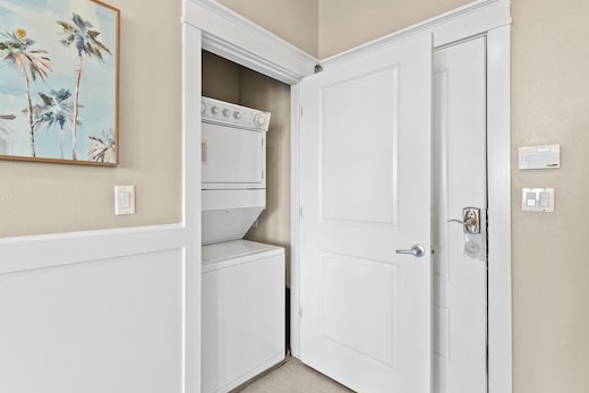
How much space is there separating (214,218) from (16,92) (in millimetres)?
1243

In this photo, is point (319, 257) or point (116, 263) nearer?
point (116, 263)

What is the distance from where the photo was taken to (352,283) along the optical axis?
6.24 ft

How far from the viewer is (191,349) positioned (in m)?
1.52

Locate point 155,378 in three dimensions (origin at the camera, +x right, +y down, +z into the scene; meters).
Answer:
(-0.65, 0.84, 1.40)

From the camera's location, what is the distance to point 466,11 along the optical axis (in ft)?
5.39

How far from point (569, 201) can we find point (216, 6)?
190 centimetres

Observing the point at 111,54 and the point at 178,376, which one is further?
the point at 178,376

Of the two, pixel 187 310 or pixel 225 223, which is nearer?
pixel 187 310

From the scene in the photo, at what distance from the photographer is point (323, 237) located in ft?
6.74

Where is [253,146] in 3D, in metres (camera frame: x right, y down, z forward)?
(-0.29, -0.34, 2.09)

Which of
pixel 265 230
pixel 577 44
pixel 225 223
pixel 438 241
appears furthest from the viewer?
pixel 265 230

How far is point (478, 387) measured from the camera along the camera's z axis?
1.67 meters

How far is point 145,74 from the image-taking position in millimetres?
1348

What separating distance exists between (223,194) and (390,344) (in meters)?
1.29

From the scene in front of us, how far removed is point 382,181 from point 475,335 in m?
0.94

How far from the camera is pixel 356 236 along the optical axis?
1871 millimetres

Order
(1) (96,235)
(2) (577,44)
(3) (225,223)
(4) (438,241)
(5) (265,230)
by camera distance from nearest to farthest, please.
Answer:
(1) (96,235) → (2) (577,44) → (4) (438,241) → (3) (225,223) → (5) (265,230)

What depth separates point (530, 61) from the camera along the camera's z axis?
151 centimetres

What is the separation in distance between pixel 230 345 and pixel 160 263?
76cm

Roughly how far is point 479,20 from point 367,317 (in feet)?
5.61

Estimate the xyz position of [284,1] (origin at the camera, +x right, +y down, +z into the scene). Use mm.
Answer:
(-69, -1302, 2040)

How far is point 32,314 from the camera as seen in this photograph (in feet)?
3.45
